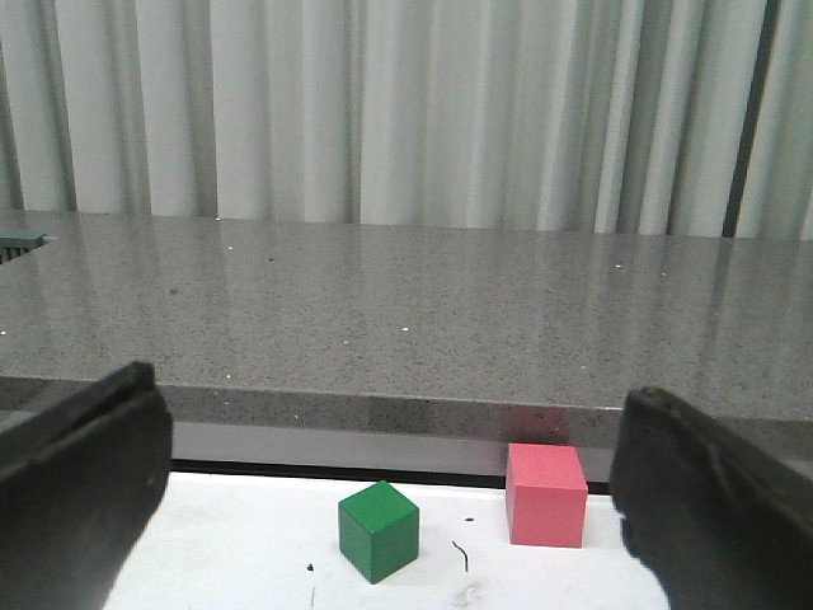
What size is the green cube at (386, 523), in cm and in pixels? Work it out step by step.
Real size: about 7.3 cm
Edges: (342, 552), (415, 506)
Size in the image = sqrt((415 - 342)^2 + (552 - 506)^2) = 86 px
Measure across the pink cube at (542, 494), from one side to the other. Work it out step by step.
Real size: about 6.5 cm
Edges: (506, 493), (586, 497)
Size in the image = sqrt((586 - 506)^2 + (497 - 493)^2) = 80 px
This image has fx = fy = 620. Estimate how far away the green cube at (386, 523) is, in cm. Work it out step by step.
Depth = focal length * real size / size in the image = 620 * 7.3 / 86 = 52.6 cm
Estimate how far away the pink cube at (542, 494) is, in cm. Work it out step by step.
Depth = focal length * real size / size in the image = 620 * 6.5 / 80 = 50.4 cm
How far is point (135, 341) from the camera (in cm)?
68.2
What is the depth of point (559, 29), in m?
1.056
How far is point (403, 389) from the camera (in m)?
0.591
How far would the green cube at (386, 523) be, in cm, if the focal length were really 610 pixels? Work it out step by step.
Depth = focal length * real size / size in the image = 610 * 7.3 / 86 = 51.8 cm
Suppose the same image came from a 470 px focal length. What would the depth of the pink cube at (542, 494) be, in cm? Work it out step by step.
Depth = focal length * real size / size in the image = 470 * 6.5 / 80 = 38.2 cm
